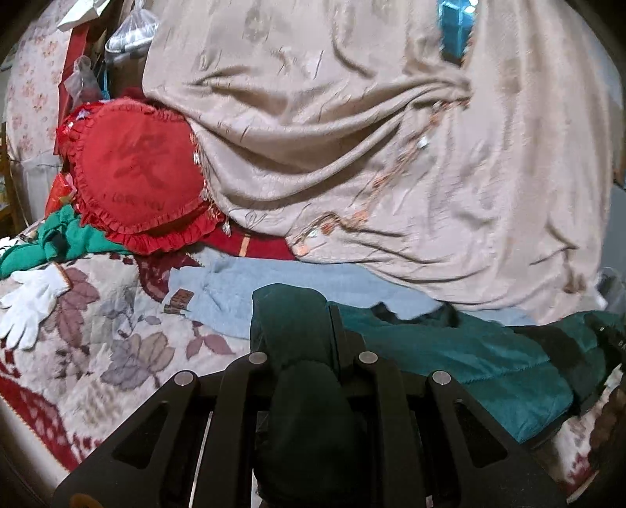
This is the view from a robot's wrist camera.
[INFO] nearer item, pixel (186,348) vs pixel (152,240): Pixel (186,348).
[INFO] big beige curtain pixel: (352,156)
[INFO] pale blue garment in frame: Yes.
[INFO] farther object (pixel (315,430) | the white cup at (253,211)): Not in view.
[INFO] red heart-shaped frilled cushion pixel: (141,180)
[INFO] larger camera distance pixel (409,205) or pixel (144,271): Pixel (409,205).
